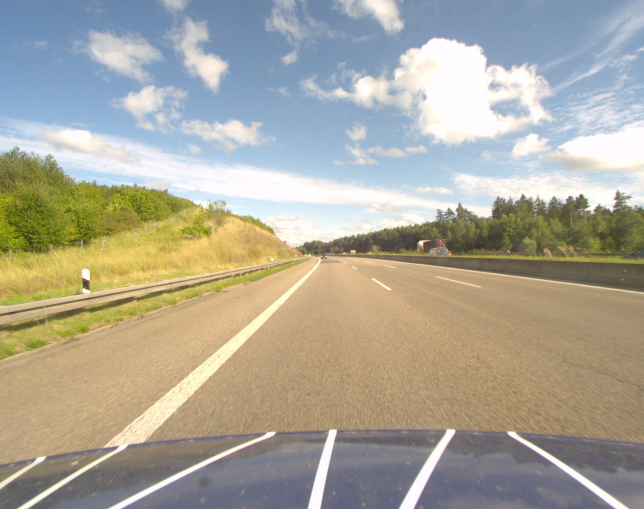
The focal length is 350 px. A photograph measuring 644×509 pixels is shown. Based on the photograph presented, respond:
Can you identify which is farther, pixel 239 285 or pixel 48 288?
pixel 239 285

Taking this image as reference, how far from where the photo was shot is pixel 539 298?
10.7 meters

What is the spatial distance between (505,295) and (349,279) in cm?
956

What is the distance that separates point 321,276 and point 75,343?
1657cm

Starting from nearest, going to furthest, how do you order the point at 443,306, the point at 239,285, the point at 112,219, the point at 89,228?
the point at 443,306
the point at 239,285
the point at 89,228
the point at 112,219

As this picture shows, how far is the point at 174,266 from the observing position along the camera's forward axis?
20.6 m

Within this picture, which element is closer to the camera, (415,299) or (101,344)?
(101,344)

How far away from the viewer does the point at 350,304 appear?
35.8 feet

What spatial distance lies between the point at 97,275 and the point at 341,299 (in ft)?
31.4

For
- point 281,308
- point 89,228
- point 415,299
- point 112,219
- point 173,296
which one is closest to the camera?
point 281,308

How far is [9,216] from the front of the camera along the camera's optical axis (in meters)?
25.3

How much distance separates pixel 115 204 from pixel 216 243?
21.5 metres

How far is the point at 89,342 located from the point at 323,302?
6.32 m

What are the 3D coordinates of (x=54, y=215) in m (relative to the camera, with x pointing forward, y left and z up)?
(26.52, 19.72, 2.90)

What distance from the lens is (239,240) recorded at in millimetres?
47795

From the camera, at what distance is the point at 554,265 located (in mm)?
16510

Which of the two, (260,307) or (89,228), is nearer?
(260,307)

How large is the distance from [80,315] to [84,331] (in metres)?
0.85

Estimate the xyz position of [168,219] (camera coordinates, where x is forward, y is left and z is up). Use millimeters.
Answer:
(57271, 24723, 5639)

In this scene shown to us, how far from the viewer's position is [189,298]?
12.9m

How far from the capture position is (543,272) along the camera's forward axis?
56.4 feet

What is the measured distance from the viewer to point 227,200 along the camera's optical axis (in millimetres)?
43970

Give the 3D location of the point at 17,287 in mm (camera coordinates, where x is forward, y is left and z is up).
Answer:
(10928, 9221, -1006)
